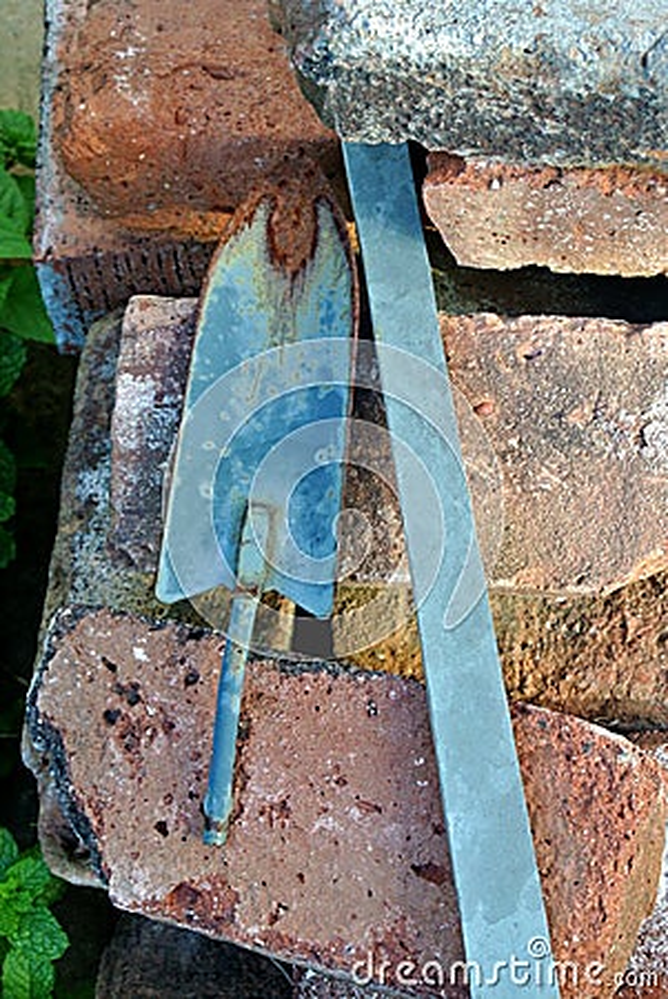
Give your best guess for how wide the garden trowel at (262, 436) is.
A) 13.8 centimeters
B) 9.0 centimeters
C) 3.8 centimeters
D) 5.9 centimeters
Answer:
D) 5.9 centimeters
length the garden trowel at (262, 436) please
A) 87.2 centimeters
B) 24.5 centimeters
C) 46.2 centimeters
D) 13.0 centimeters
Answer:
B) 24.5 centimeters
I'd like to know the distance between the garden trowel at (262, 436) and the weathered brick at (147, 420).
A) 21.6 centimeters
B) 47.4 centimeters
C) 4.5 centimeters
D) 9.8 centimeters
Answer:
C) 4.5 centimeters
